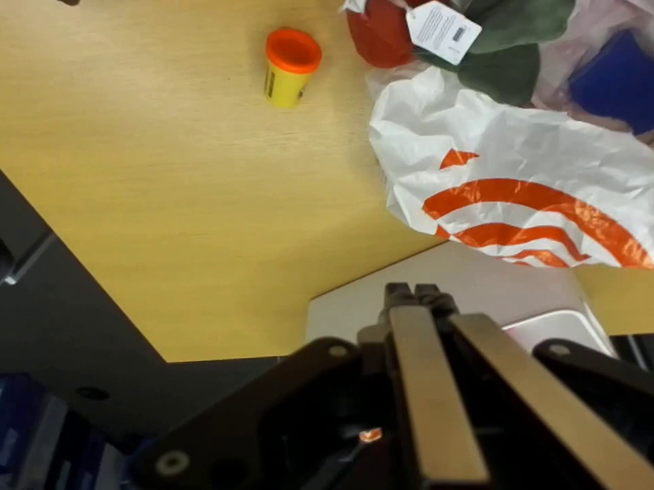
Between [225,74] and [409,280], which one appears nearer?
[225,74]

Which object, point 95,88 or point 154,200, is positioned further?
point 154,200

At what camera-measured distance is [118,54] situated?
0.491 meters

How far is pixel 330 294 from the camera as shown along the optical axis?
2.649 feet

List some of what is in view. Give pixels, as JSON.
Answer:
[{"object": "paper tag", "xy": [444, 32]}]

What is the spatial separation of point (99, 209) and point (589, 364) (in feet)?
2.201

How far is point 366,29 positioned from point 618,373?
38.0cm

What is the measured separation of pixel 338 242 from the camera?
2.342 feet

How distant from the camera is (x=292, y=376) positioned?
0.107 meters

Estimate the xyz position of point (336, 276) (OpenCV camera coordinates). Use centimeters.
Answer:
(1.4, 5.0, 78.0)

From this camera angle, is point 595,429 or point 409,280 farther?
point 409,280

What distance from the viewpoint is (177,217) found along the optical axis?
2.235ft

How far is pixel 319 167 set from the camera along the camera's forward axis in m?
0.602

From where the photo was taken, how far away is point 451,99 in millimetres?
436

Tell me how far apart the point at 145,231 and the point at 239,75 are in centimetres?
30.3

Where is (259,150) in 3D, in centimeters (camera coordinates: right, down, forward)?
(-7.9, -11.0, 58.4)

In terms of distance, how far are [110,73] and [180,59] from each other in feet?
0.253

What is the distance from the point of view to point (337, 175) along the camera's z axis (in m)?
0.611
